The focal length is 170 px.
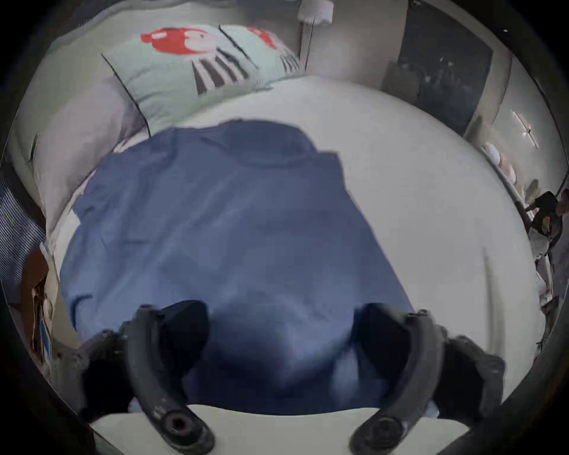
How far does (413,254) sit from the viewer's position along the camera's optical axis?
133 mm

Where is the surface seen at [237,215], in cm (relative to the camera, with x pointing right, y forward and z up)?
(-3.8, 13.3, 0.9)

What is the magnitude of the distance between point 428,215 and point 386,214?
0.074m

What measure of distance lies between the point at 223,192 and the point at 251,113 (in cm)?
24.2

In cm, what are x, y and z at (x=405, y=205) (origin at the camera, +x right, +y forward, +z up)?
(14.5, 16.8, 2.7)

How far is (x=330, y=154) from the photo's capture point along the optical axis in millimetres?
205

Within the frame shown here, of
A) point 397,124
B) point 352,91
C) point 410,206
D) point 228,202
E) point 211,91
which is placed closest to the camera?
point 228,202

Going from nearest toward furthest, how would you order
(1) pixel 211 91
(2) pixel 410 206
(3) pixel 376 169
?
(2) pixel 410 206, (3) pixel 376 169, (1) pixel 211 91

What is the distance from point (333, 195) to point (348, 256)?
68mm

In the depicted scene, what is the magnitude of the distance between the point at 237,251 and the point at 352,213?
0.361ft

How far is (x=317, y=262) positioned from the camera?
115mm

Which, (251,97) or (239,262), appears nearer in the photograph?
(239,262)

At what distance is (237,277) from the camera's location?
0.363ft

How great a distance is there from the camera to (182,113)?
24.9 cm

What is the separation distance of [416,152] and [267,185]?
326 millimetres

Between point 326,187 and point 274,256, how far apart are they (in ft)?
0.310

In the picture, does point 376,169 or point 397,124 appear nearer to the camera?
point 376,169

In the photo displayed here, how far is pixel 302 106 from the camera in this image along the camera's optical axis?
1.076ft

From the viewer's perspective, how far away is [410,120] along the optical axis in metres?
0.414

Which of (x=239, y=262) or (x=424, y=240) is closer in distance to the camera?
(x=239, y=262)

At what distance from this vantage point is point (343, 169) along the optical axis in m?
0.193

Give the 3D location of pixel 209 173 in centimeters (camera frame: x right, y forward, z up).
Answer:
(-7.7, 15.6, 5.6)

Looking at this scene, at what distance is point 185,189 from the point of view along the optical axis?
0.144m
